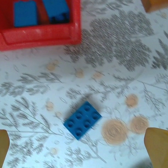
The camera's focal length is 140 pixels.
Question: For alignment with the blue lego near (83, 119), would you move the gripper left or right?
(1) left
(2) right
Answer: (2)

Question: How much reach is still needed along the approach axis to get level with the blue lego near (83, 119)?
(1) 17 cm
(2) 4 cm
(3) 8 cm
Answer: (3)

